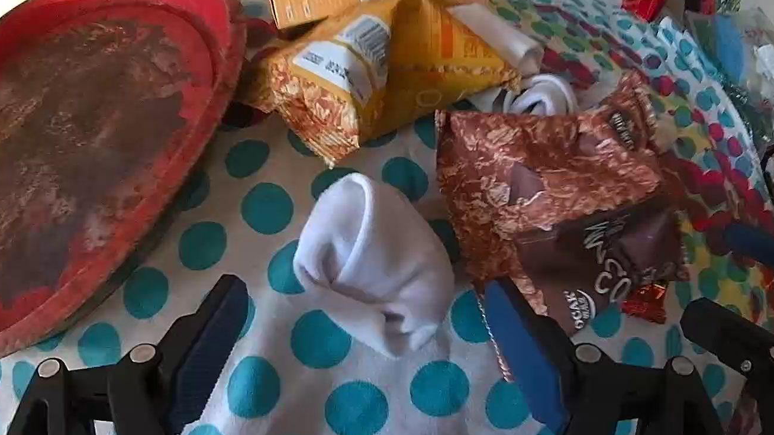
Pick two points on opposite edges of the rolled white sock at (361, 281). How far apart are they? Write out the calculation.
Physical span ≈ 4.6 cm
Edges: (328, 315), (424, 219)
Span in pixels = sqrt((424 - 328)^2 + (315 - 219)^2) = 136 px
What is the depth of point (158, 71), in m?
0.203
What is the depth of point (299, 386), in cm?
11.9
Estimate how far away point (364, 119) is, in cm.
12.9
